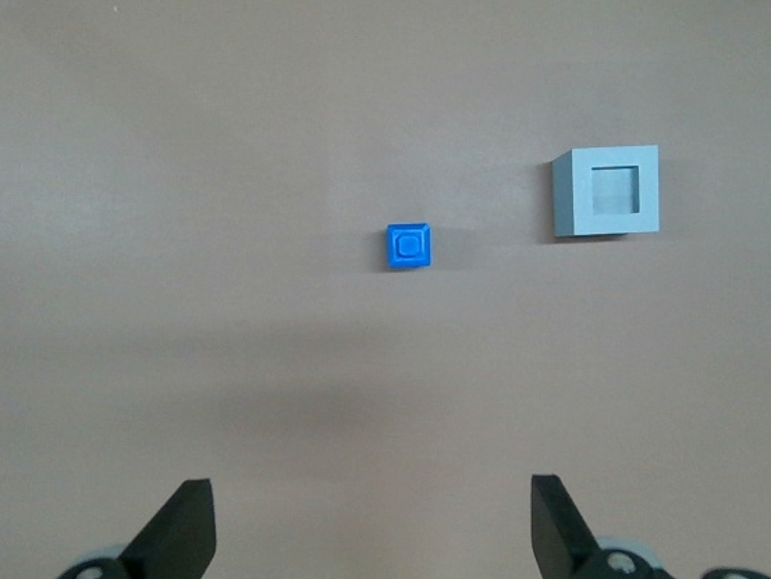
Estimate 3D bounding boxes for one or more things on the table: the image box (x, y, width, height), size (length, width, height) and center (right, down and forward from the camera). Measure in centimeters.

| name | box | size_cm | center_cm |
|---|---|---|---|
| small blue cube | [553, 145, 107, 92] | [9.8, 9.0, 7.8] | [23.9, -10.7, 59.0] |

